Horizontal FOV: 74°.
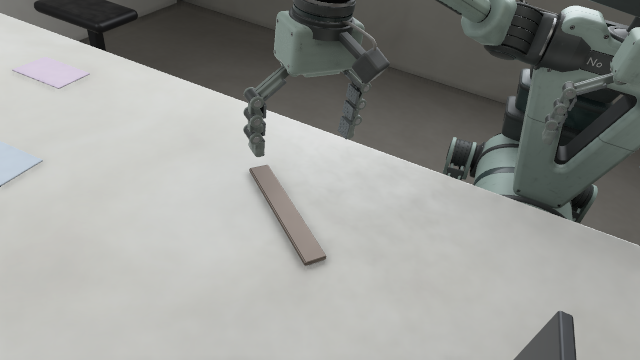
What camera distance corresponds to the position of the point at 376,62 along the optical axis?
0.403 meters

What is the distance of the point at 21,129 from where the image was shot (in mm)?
726

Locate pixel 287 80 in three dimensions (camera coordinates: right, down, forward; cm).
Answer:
(-19.9, -61.0, 260.2)

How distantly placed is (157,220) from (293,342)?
0.270m

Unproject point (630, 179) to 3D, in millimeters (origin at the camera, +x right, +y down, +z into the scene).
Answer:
(1713, -3, 2342)

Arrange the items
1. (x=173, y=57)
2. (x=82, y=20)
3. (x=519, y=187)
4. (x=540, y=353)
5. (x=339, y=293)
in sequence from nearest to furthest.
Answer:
1. (x=540, y=353)
2. (x=339, y=293)
3. (x=519, y=187)
4. (x=82, y=20)
5. (x=173, y=57)

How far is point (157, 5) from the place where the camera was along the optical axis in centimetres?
308.0

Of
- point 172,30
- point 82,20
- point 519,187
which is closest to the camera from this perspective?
point 519,187

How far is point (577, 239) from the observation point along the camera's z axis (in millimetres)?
730

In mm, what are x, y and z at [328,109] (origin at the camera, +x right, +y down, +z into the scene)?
(48, -401, 2415)

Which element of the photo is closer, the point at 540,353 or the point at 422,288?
the point at 540,353

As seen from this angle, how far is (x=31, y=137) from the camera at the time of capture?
0.715 m

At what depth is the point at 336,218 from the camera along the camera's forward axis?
679mm

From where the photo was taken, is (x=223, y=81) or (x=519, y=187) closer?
(x=519, y=187)

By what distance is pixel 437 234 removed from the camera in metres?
0.687

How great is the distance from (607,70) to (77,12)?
1886 millimetres

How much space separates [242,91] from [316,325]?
2.058 metres

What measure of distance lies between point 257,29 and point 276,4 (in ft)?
0.751

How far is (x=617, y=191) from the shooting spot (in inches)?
87.88

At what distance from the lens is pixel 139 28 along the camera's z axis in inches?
111.66

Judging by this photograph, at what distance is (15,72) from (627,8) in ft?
3.835

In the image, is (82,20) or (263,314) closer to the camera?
(263,314)

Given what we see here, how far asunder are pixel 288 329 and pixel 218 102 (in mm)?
531
